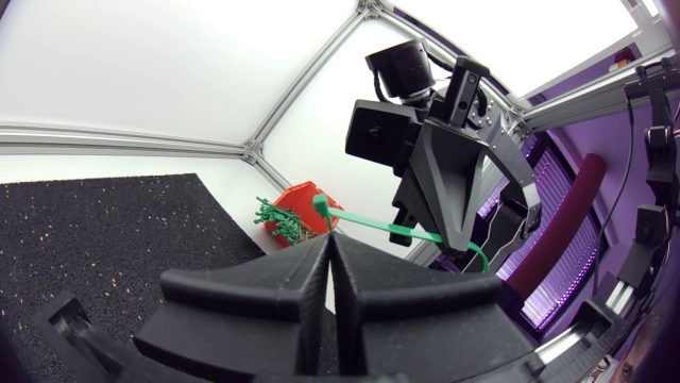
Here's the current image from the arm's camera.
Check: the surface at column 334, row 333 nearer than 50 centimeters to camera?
Yes

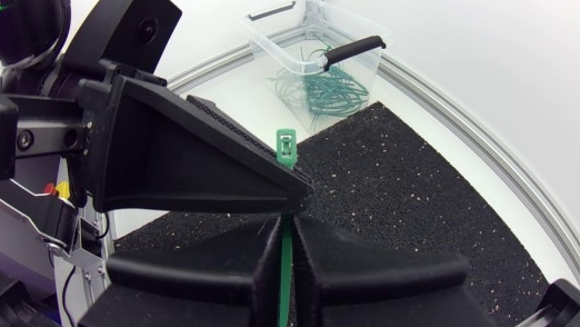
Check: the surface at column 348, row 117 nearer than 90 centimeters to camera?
Yes

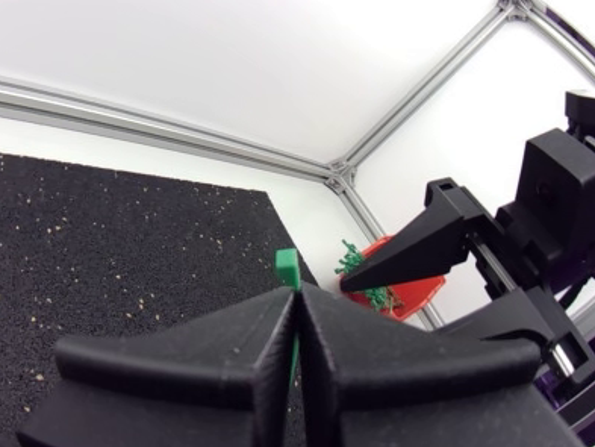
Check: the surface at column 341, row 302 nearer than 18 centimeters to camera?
Yes

